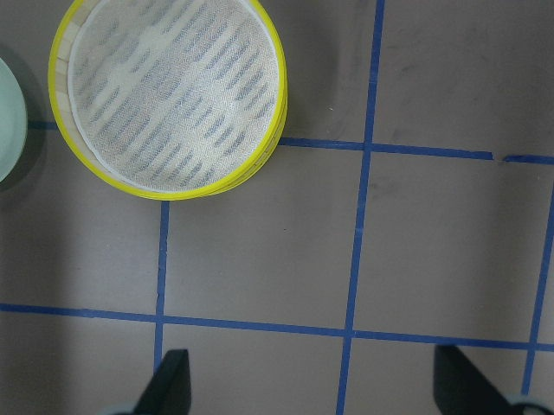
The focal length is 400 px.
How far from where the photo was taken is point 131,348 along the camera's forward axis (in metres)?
0.52

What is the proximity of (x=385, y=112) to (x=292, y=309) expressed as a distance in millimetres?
272

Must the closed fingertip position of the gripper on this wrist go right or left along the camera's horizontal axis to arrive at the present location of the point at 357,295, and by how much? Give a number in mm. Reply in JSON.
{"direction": "right", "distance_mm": 86}

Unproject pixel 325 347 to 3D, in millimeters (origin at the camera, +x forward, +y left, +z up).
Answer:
(519, -56, -185)

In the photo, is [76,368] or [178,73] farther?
[76,368]

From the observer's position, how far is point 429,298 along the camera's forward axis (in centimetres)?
50.9

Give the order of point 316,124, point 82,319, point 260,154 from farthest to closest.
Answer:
point 82,319, point 316,124, point 260,154

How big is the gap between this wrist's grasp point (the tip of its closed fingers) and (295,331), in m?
0.37

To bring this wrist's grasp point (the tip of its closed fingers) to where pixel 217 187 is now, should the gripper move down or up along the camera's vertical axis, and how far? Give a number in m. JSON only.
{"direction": "up", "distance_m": 0.077}

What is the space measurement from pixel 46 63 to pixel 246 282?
36.3cm

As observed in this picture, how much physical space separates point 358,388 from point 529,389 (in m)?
0.22

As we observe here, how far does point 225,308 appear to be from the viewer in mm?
515

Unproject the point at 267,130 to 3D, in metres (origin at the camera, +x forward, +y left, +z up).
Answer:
(0.370, 0.014, 0.069)

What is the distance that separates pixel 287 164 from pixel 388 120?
0.13m

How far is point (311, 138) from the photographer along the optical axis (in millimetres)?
489

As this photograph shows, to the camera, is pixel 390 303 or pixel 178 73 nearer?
pixel 178 73

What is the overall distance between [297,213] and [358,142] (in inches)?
4.56

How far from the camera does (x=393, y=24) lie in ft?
1.55

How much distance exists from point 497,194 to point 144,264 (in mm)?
449

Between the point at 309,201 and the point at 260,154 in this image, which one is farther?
the point at 309,201

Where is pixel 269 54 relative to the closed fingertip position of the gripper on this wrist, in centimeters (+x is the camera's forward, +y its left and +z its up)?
(22.5, 2.3, 20.4)

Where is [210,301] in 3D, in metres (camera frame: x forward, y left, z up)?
(0.515, 0.092, -0.124)

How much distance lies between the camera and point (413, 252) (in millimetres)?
503

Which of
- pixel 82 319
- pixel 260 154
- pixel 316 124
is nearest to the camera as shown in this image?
pixel 260 154

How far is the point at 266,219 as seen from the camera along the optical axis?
1.644ft

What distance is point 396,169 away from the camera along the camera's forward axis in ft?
1.61

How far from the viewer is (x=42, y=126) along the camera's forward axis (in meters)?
0.49
